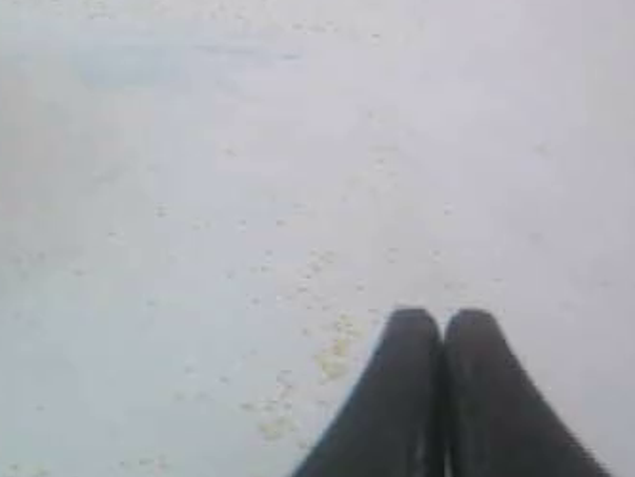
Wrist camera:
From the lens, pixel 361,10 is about 0.529 metres away.
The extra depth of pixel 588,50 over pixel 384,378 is 0.409 metres.
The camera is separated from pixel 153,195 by 0.395 metres.
